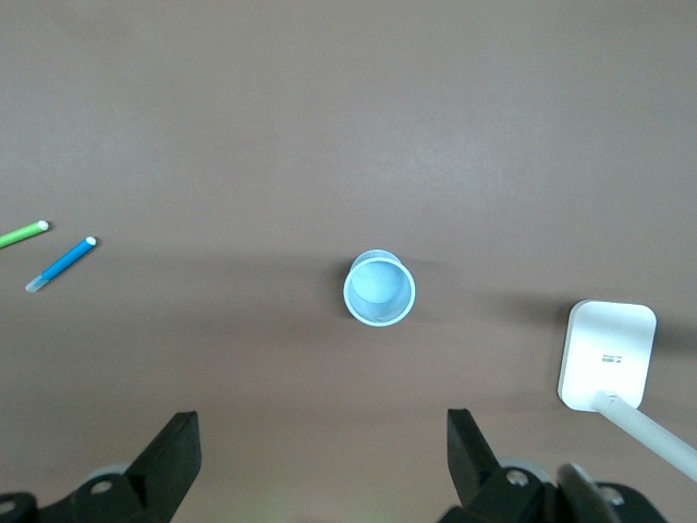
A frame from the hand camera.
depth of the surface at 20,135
Around 61.9 cm

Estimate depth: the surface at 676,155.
Around 59.2 cm

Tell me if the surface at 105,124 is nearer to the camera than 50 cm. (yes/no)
No

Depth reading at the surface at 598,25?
Around 57.3 cm

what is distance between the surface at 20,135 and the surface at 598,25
Around 84.2 cm

